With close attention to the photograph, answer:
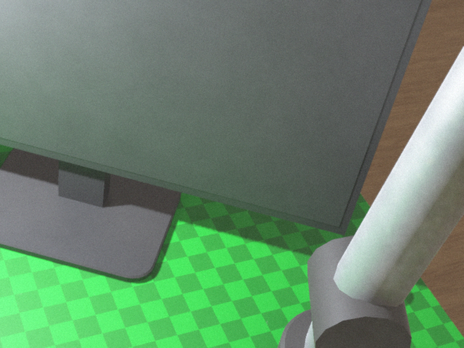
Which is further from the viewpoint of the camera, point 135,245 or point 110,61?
point 135,245

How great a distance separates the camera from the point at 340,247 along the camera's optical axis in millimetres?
785

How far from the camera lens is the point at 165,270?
36.46 inches

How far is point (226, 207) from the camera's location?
1015 mm

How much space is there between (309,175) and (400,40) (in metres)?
0.19

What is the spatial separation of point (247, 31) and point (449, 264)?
49.88 inches

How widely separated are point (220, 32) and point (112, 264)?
0.30 meters

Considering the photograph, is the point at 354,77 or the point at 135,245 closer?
the point at 354,77

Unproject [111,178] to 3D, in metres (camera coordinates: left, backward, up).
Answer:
(0.149, -1.006, -0.006)

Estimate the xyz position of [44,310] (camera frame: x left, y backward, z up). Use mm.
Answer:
(198, -861, -144)

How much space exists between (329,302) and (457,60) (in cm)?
26.0

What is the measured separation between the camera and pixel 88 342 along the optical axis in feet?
2.76

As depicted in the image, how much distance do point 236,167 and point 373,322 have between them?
23.3 centimetres

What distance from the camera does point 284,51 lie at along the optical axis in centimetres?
76.3

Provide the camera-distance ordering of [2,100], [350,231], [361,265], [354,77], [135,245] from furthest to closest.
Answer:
[350,231] → [135,245] → [2,100] → [354,77] → [361,265]

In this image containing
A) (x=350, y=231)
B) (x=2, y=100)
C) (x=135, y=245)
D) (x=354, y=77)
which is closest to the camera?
(x=354, y=77)

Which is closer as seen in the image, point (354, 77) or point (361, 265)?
point (361, 265)

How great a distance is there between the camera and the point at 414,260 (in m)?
0.69

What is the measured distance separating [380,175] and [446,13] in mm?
915

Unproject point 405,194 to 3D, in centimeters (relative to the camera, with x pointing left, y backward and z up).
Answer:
(-14.0, -65.9, -1.7)

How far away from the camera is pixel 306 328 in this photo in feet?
2.80

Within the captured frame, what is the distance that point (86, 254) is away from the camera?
0.91 meters

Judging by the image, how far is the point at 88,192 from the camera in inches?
37.64
